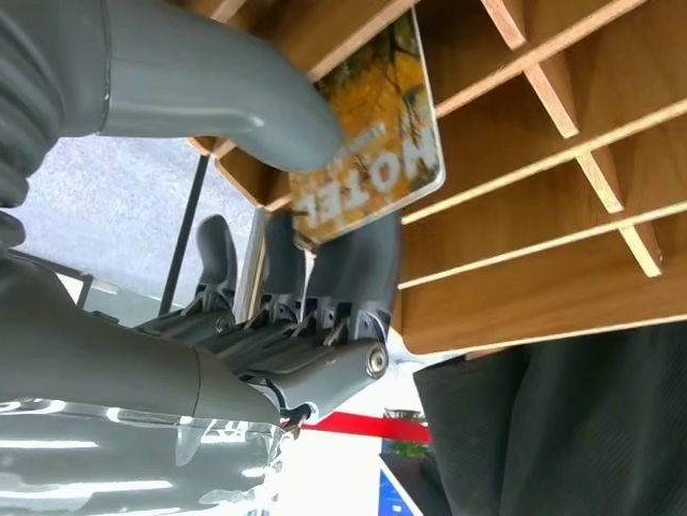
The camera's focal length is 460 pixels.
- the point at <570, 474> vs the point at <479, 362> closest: The point at <570, 474>
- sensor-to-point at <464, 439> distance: 24.7 inches
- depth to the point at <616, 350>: 23.7 inches
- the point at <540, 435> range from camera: 23.2 inches
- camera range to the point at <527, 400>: 24.0 inches
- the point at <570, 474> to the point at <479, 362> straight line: 6.8 inches
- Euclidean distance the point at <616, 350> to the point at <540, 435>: 5.9 inches
